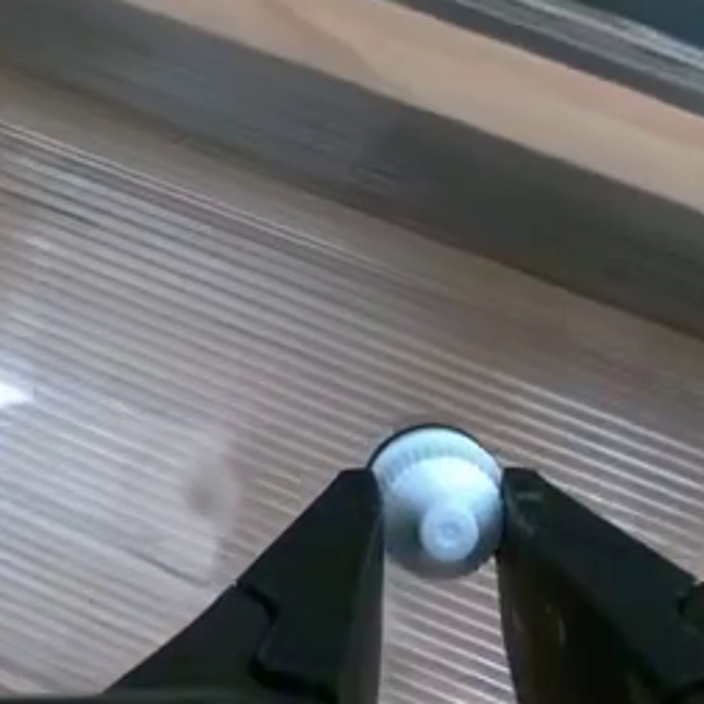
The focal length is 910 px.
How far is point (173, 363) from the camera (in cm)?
20.1
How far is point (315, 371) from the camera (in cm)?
19.7
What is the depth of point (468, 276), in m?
0.195
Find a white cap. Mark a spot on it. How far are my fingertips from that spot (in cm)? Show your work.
Where the fingertips would meet: pixel (438, 505), depth ≈ 10.9 cm
White cap: pixel (429, 493), depth ≈ 10.5 cm
Ahead = object depth − fingertip depth = 10.5 − 10.9 = -0.4 cm
Right of the fingertips ≈ -0.1 cm
Down from the fingertips ≈ -0.2 cm
Total distance = √(ahead² + right² + down²) = √((-0.4)² + (-0.1)² + (-0.2)²) = 0.5 cm
